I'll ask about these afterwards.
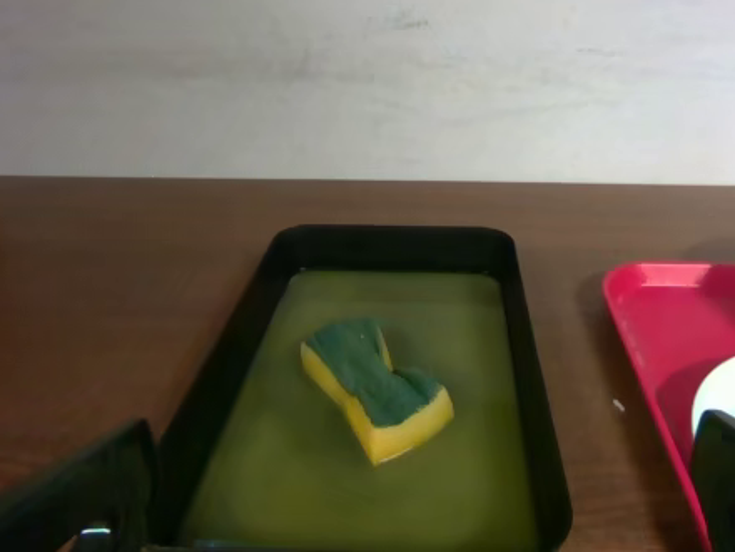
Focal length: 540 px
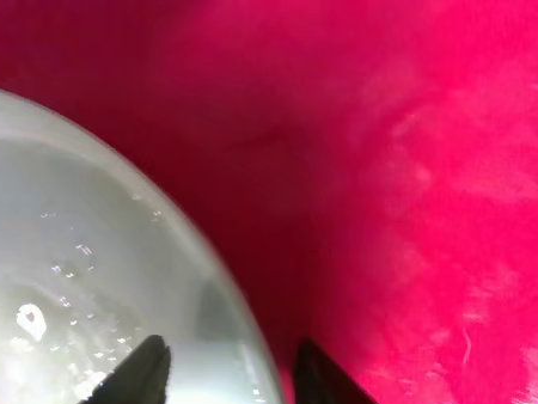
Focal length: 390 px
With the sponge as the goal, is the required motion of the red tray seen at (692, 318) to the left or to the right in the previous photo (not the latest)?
Left

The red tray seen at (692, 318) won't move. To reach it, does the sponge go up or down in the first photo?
Up

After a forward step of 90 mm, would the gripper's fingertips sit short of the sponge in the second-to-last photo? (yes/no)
Yes

